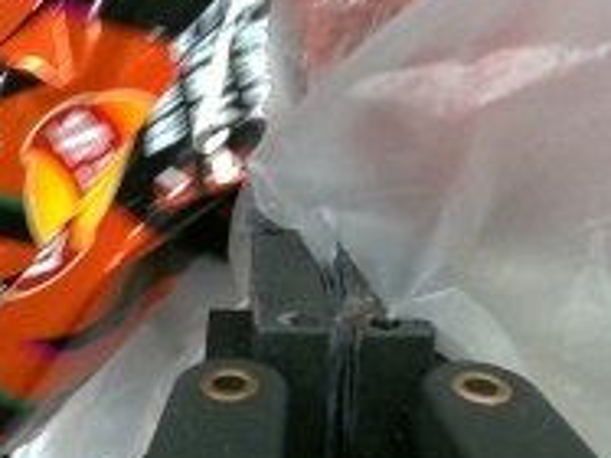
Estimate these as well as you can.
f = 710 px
What's the camera's distance to the spot at (380, 433)? -> ~8 cm
How far is the spot at (380, 368) from where the picture was taken? -> ~8 cm
camera to the spot at (491, 384) distance pls -> ~8 cm
Tell me the distance between the camera and the spot at (387, 413). -> ~8 cm
From the spot at (429, 417), how far is the spot at (380, 433)? -> ~1 cm
How far does the camera sit from the spot at (429, 407)? -> ~7 cm
